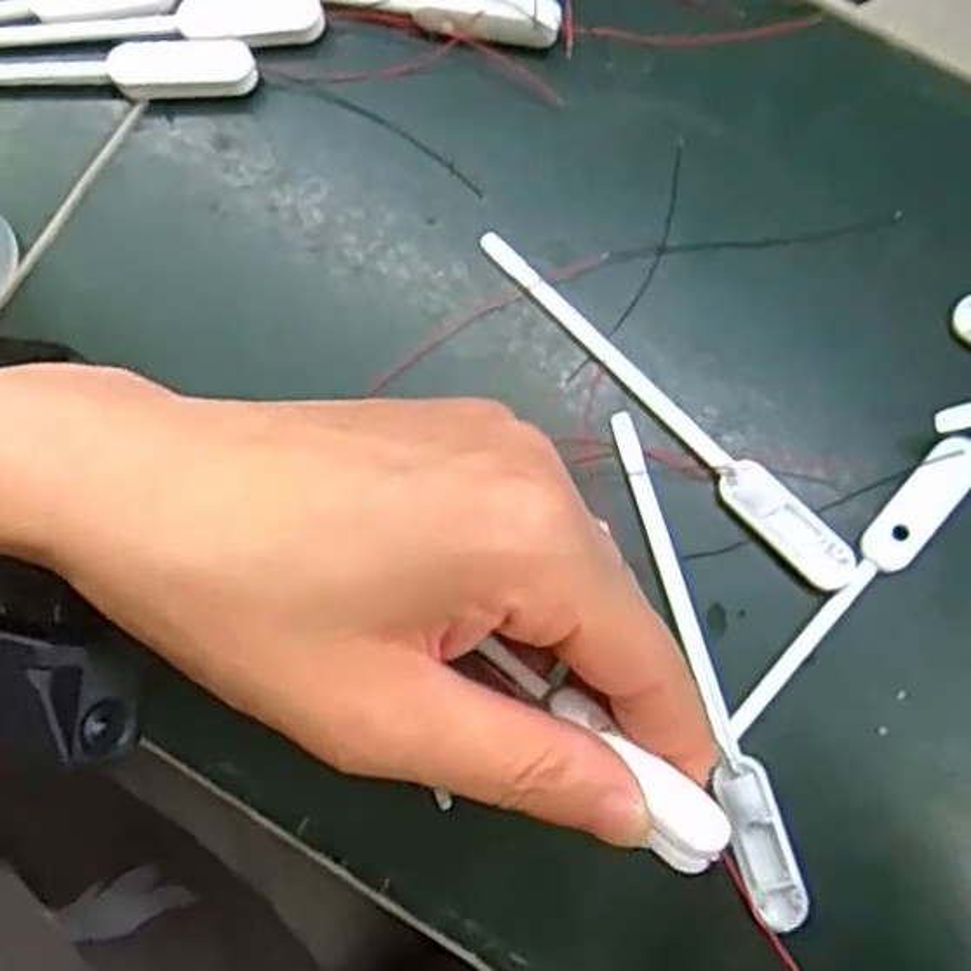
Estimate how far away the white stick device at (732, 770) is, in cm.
29.0
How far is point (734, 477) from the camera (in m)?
0.302
